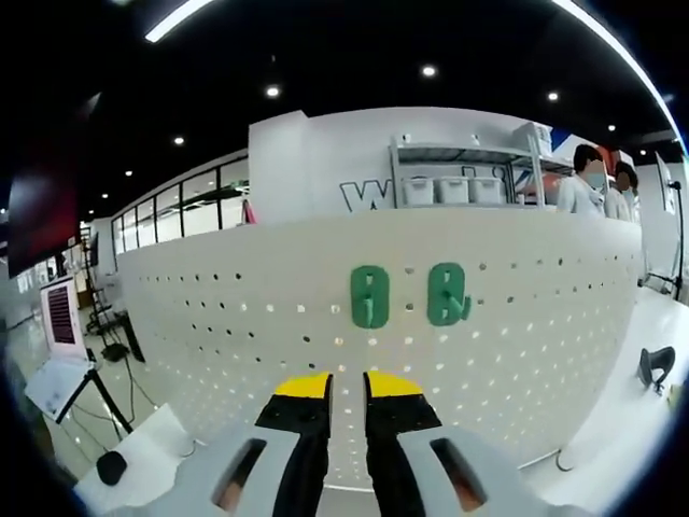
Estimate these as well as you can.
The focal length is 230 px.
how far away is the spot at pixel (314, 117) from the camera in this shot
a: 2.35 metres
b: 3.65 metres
a
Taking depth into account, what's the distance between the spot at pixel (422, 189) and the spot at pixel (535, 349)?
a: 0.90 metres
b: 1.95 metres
b
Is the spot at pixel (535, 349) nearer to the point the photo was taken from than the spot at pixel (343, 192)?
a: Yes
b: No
a
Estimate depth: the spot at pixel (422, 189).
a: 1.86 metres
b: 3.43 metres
a
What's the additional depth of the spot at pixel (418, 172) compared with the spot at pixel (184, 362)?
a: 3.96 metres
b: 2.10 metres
b
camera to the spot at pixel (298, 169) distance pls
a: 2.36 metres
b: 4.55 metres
a
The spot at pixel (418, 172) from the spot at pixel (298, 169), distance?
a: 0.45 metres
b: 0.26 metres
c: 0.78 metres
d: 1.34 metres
d
